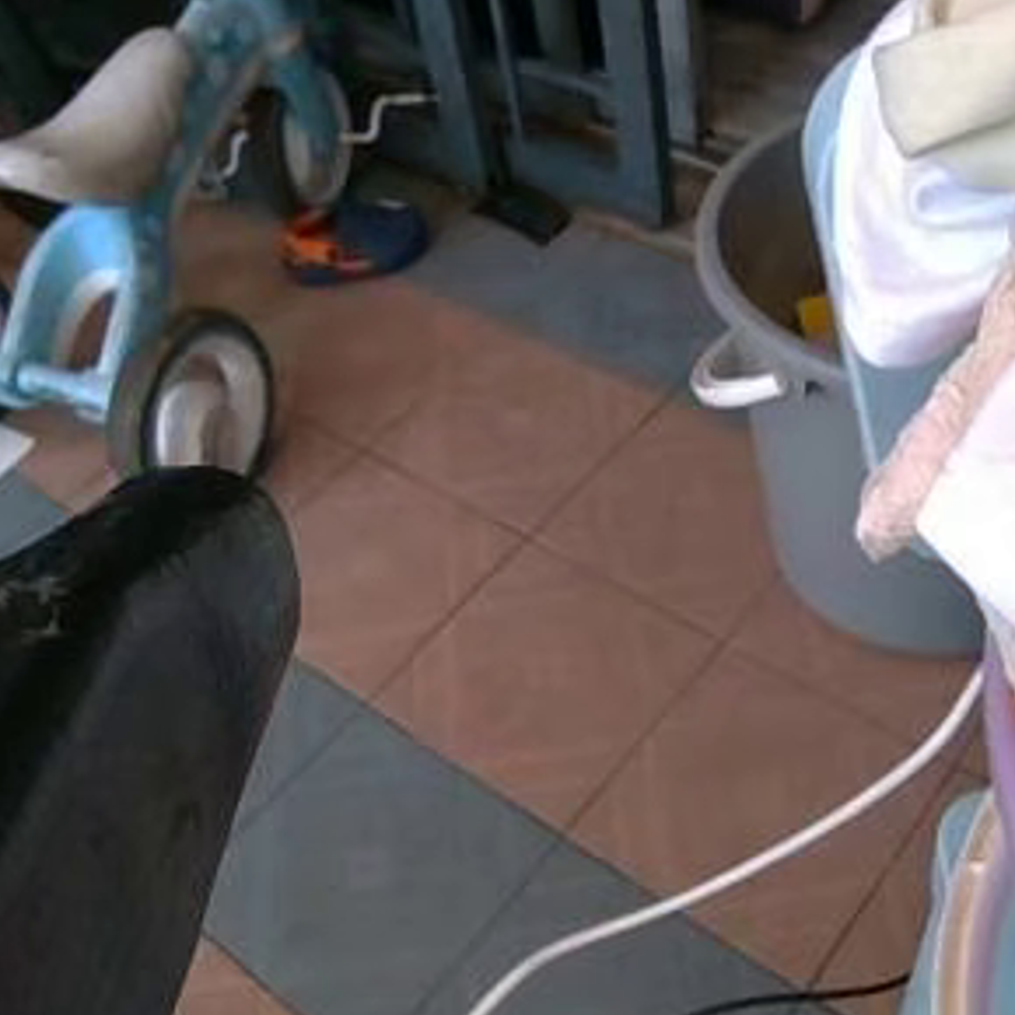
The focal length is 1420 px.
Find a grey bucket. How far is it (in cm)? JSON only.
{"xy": [764, 376], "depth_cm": 82.5}
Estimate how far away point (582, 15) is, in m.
1.24
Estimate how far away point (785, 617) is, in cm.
102.0
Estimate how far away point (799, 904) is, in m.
0.89
